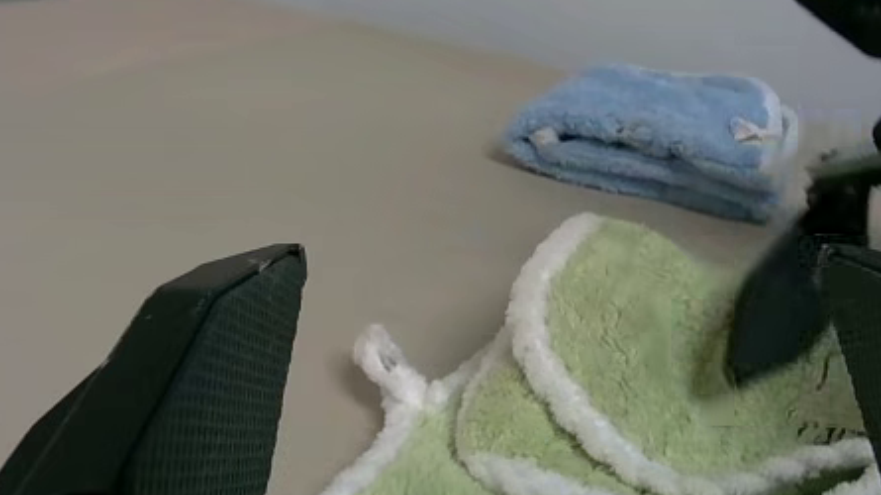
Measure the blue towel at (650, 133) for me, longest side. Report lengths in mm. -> 126 mm
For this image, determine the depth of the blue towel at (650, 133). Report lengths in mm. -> 373 mm
